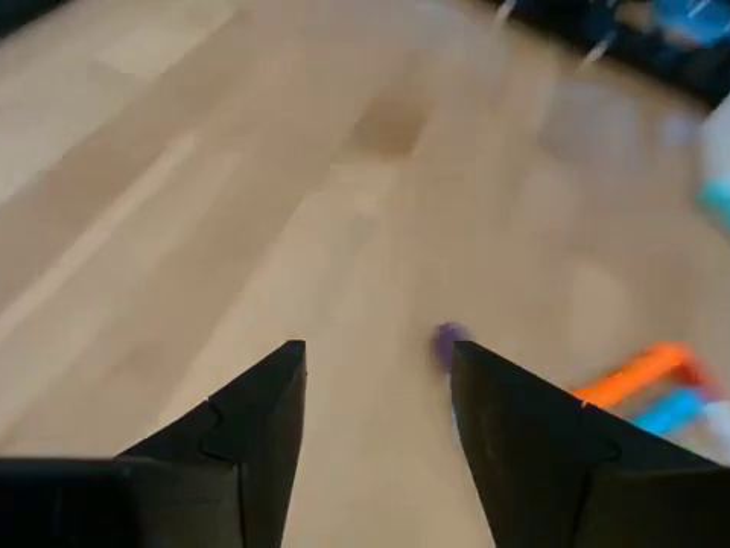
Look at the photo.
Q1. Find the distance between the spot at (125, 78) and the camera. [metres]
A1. 0.341

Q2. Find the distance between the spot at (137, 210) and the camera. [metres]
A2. 0.285

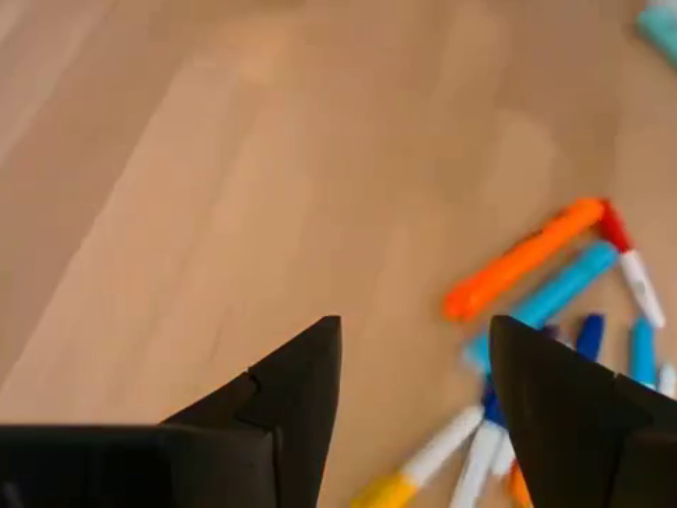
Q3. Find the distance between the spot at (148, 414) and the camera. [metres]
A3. 0.204

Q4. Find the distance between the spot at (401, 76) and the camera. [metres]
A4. 0.292

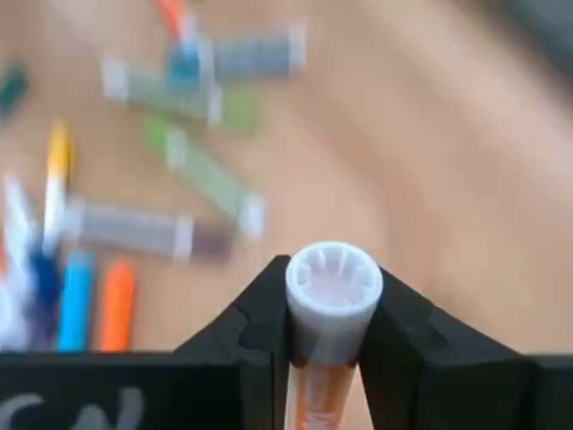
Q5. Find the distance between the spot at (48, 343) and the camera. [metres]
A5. 0.247

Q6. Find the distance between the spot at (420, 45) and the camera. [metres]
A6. 0.373

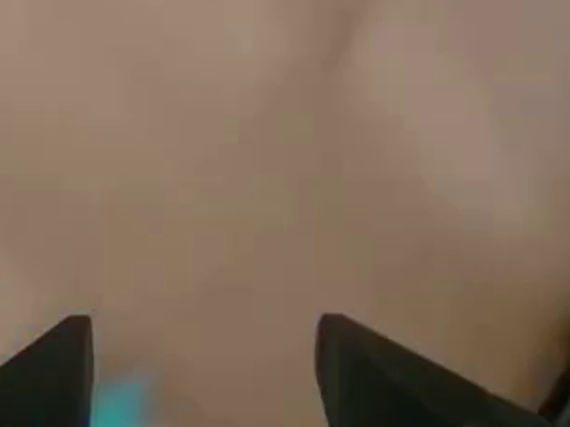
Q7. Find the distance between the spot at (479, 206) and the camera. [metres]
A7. 0.280

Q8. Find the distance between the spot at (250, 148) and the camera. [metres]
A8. 0.240

